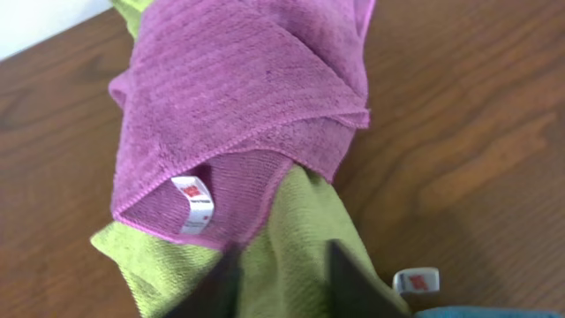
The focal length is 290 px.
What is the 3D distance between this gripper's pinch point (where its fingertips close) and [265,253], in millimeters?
42

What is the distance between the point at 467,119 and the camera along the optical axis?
0.666 feet

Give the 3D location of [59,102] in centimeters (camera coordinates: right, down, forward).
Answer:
(-21.0, -5.2, 27.1)

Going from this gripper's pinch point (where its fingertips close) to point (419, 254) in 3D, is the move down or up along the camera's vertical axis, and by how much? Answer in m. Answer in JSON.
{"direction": "down", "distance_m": 0.024}

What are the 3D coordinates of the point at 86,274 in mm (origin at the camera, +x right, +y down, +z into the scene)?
(-137, 82, 200)

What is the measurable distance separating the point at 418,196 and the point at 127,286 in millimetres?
204

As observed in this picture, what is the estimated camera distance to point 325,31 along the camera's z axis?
0.626ft

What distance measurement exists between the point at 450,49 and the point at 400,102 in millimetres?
66

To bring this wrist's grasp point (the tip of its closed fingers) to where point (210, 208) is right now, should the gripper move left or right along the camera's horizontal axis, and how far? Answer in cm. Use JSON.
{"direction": "left", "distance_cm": 3.8}

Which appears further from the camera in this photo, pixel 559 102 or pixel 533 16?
pixel 533 16

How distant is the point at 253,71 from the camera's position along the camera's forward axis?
165 mm

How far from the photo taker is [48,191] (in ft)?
0.764

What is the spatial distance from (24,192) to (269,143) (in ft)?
0.748

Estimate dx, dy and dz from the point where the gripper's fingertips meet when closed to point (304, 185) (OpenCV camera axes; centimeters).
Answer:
(1.2, -2.1, 4.4)

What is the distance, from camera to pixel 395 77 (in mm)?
226

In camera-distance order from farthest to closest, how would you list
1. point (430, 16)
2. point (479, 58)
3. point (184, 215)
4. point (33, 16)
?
point (33, 16), point (430, 16), point (479, 58), point (184, 215)

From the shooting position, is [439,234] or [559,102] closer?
[439,234]

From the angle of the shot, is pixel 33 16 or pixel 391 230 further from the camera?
pixel 33 16

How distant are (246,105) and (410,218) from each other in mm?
125

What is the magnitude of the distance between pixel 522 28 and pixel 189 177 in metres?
0.277

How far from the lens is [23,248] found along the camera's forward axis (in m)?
0.216

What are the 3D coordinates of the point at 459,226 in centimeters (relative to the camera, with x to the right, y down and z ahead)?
(11.1, 4.3, 17.6)

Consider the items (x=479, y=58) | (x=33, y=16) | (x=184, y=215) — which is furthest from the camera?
(x=33, y=16)

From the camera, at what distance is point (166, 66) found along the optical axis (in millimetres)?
172

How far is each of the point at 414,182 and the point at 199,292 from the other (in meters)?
0.169

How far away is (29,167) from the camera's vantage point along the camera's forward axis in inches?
9.67

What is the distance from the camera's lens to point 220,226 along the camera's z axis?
15.3cm
